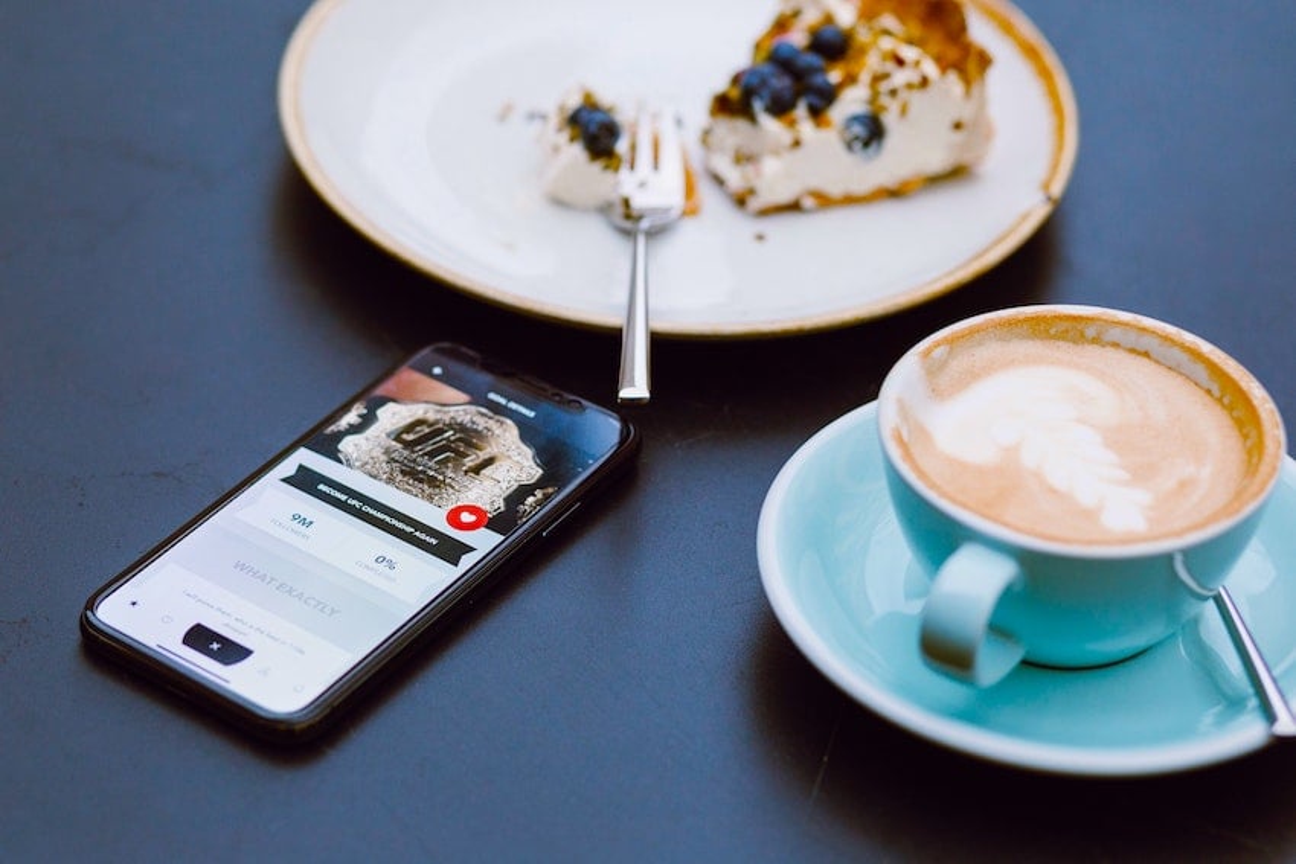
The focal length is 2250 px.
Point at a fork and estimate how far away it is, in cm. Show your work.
Location: (642, 220)
Endpoints: (627, 400), (657, 113)
Size in the image = √((657 - 627)² + (400 - 113)²) = 289 px
Real size ≈ 8.8 cm
Depth = focal length × real size / size in the image = 2250 × 8.8 / 289 = 68.5 cm
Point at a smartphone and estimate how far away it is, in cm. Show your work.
Location: (356, 541)
Endpoints: (141, 669), (593, 404)
Size in the image = √((593 - 141)² + (669 - 404)²) = 524 px
Real size ≈ 12.9 cm
Depth = focal length × real size / size in the image = 2250 × 12.9 / 524 = 55.4 cm
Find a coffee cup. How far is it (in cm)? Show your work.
Location: (1072, 482)
Endpoints: (914, 552), (1267, 393)
Size in the image = √((1267 - 914)² + (552 - 393)²) = 387 px
Real size ≈ 8.7 cm
Depth = focal length × real size / size in the image = 2250 × 8.7 / 387 = 50.6 cm
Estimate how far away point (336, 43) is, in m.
0.741
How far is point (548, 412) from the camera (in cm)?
59.1
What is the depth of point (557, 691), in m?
0.532
